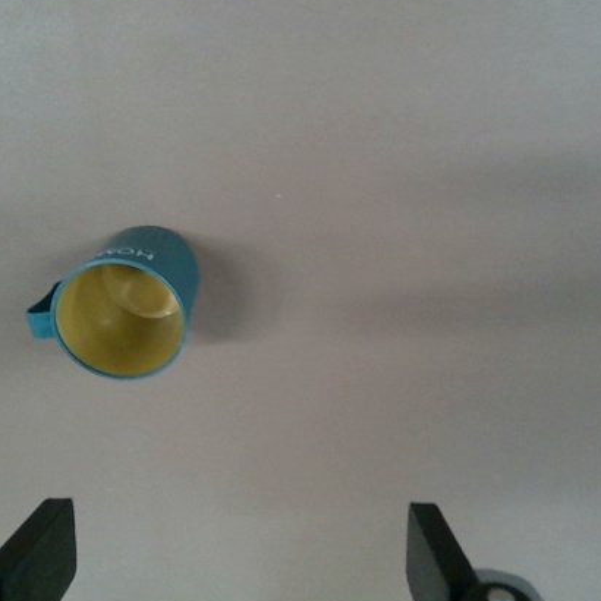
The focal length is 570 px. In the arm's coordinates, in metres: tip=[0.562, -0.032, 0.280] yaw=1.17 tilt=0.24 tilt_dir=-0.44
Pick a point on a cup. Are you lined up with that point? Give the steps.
Cup: pixel (122, 304)
Spot straight below the gripper: (268, 255)
Offset right in the picture: about -0.115 m
Offset up in the picture: about -0.038 m
Picture right, in the arm's axes = (cos(yaw), sin(yaw)) = (cos(1.17), sin(1.17)) = (0.390, 0.921)
Picture up, in the arm's axes = (-sin(yaw), cos(yaw)) = (-0.921, 0.390)
Move = offset right * picture right + offset up * picture up = -0.115 * (0.390, 0.921) + (-0.038) * (-0.921, 0.390) = (-0.010, -0.121) m
New position = tip + move = (0.562, -0.032) + (-0.010, -0.121) = (0.552, -0.153) m
Length of the move = sqrt((-0.010)^2 + (-0.121)^2) = 0.121 m
Lined up (within 0.02 m)? 0.121 >= 0.02, so no
